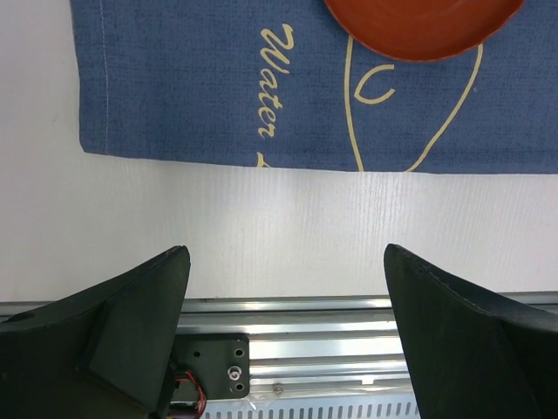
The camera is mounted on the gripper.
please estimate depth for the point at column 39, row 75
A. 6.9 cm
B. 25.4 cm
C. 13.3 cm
B
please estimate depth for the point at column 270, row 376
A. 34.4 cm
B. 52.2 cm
A
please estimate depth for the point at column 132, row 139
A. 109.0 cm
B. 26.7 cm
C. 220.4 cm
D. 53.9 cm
B
